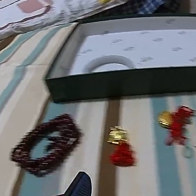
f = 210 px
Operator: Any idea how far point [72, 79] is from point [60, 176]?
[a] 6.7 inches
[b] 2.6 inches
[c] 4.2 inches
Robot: c
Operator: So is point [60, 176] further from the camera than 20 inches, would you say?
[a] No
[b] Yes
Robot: a
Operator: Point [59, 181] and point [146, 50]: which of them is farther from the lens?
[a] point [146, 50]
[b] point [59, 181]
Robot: a
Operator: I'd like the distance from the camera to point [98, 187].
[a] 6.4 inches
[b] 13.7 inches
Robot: a
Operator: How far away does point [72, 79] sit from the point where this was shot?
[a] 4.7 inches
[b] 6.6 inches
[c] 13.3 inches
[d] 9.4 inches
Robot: d
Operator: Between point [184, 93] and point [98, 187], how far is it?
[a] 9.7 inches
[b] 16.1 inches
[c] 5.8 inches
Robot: c
